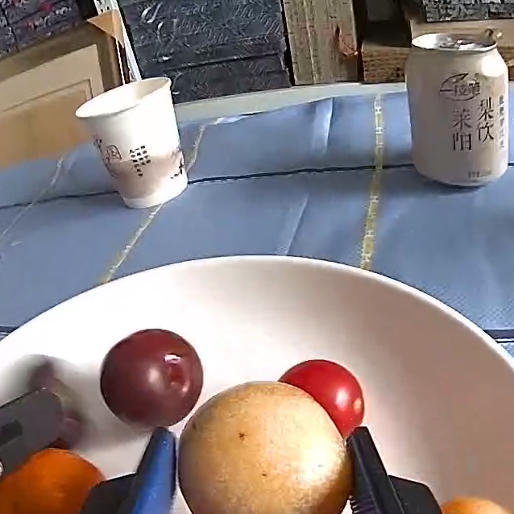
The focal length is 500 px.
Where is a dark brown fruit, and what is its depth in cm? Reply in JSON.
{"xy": [149, 382], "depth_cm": 17.5}
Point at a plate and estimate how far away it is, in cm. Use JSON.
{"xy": [458, 418], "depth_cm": 15.5}
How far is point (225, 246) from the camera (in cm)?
29.7
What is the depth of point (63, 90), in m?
1.09
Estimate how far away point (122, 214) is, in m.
0.36
